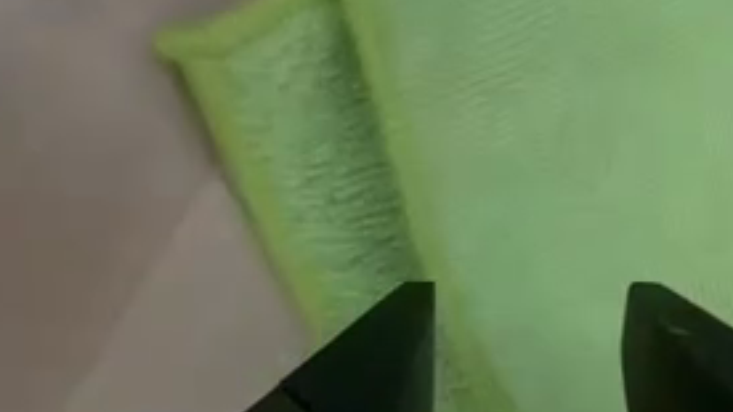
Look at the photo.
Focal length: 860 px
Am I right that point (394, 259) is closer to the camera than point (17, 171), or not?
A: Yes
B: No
B
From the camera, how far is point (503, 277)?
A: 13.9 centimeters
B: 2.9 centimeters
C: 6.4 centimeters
A
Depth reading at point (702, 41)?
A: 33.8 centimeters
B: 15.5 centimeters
B
